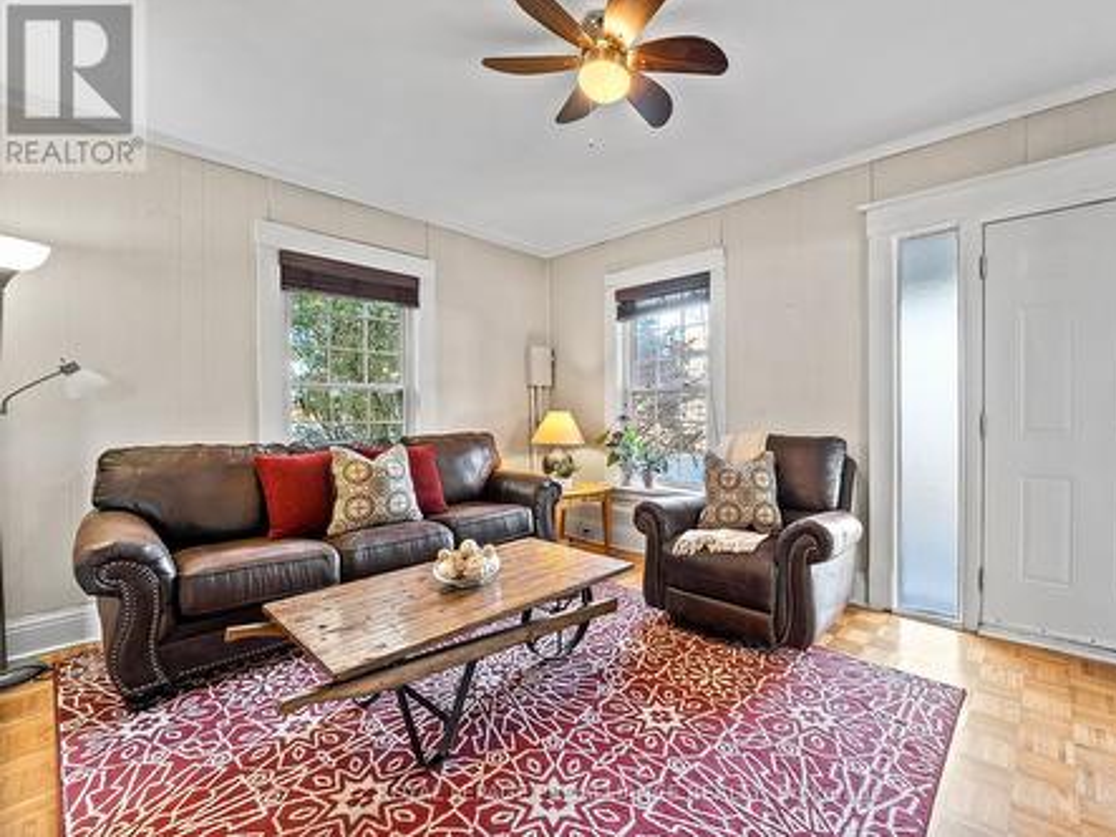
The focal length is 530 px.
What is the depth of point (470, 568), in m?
2.039
